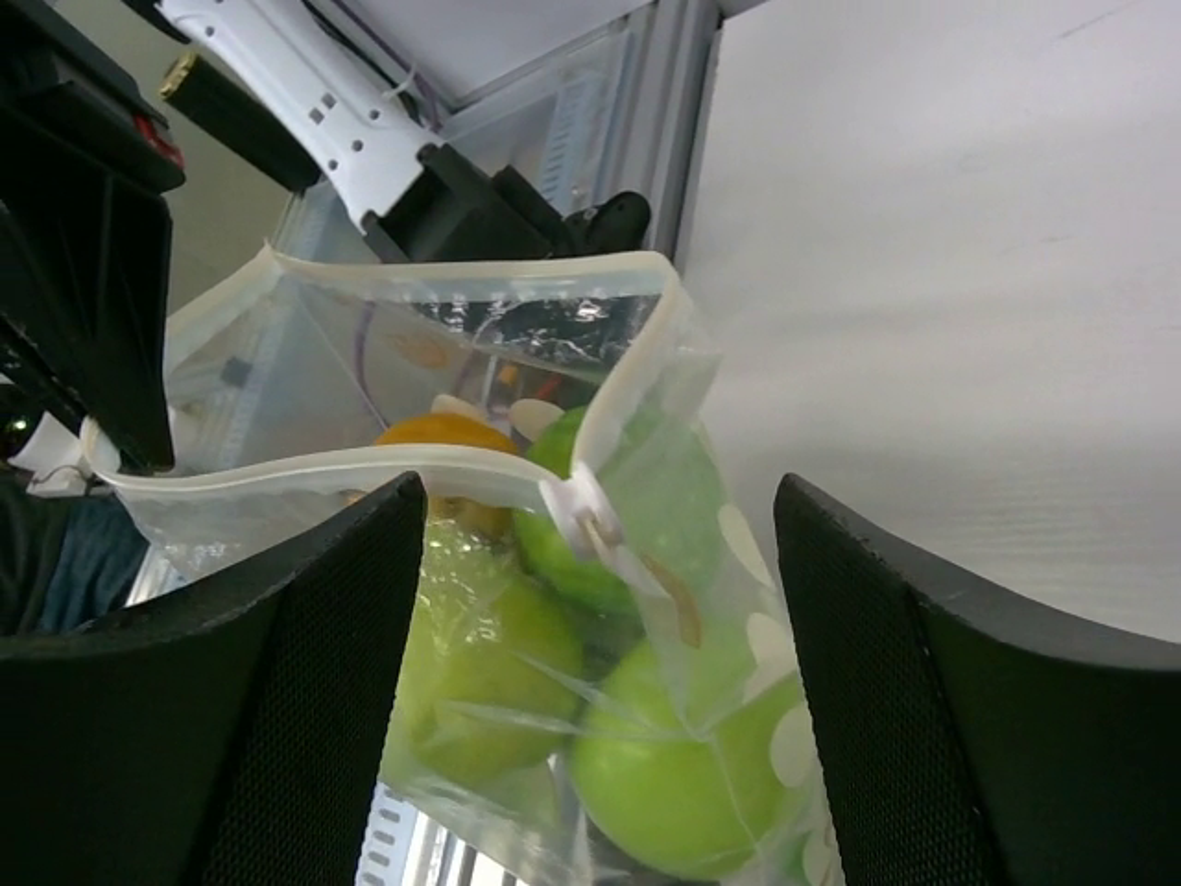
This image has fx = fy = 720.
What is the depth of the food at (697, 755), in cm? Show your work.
Actual span ≈ 7.1 cm
Endpoints: (602, 688), (789, 820)
Apparent span = √((789 − 602)² + (820 − 688)²) = 229 px
Distance = focal length × actual span ÷ apparent span = 720 × 7.1 ÷ 229 = 22.3 cm
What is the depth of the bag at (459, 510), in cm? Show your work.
Actual span ≈ 18.7 cm
Endpoints: (459, 266), (459, 835)
Apparent span = 835 − 266 = 569 px
Distance = focal length × actual span ÷ apparent span = 720 × 18.7 ÷ 569 = 23.7 cm
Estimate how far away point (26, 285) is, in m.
0.175
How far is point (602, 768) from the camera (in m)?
0.223
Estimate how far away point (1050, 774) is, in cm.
6.1
